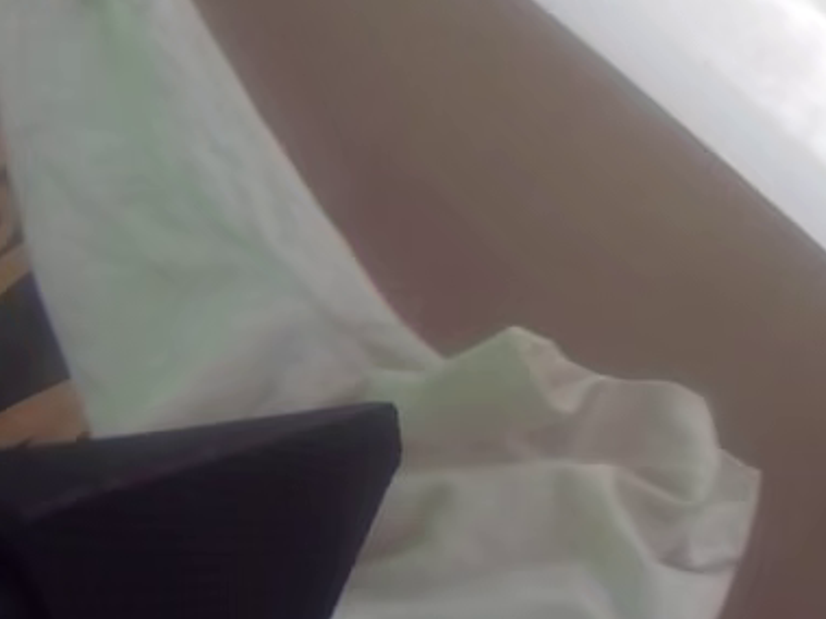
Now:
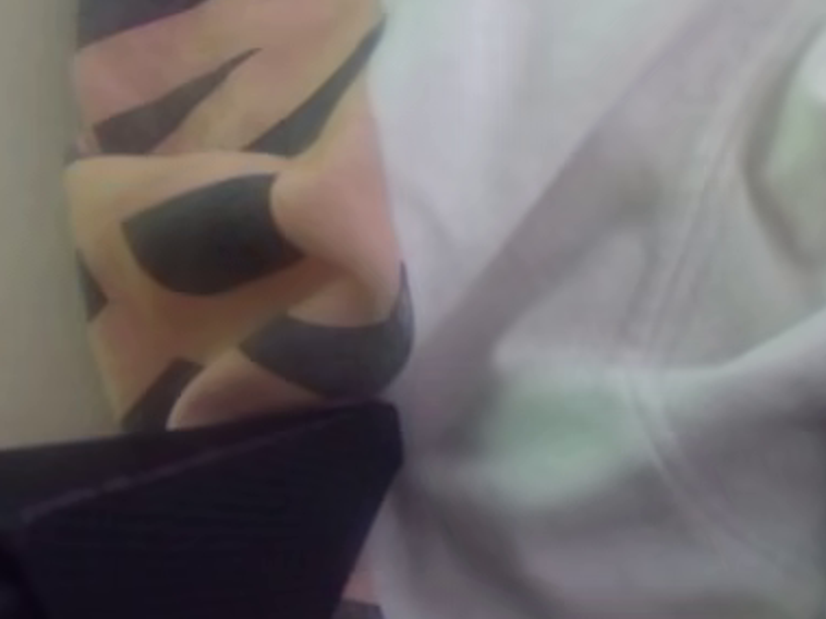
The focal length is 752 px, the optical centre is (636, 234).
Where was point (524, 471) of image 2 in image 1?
out of view
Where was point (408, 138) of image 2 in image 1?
hidden
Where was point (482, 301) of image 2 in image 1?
hidden
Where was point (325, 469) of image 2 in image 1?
on the gripper
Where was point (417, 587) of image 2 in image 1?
out of view
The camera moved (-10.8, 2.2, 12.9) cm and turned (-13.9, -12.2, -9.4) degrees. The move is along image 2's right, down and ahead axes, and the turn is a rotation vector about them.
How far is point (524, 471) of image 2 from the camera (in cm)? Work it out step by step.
In image 1: out of view, so can't triangulate
Depth by eye ≈ 9.8 cm
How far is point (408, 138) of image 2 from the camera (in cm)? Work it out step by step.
In image 1: hidden, so can't triangulate
Depth by eye ≈ 10.1 cm
